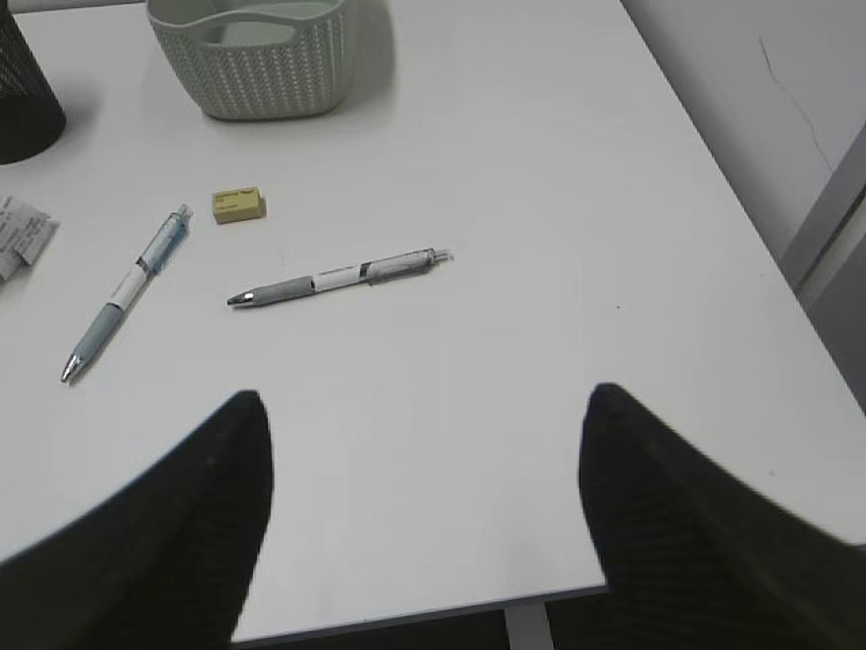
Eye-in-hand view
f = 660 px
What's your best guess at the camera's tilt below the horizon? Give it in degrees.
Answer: 55
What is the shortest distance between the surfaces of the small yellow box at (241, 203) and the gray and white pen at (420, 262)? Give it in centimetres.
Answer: 6.9
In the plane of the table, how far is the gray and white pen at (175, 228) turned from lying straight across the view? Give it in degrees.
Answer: 74
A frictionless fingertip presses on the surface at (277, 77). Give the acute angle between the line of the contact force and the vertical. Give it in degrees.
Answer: 80
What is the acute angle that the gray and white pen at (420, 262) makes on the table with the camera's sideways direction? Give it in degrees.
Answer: 16
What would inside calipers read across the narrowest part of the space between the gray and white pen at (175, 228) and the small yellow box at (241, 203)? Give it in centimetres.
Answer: 1.6
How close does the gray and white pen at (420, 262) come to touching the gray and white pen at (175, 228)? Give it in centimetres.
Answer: 5.7
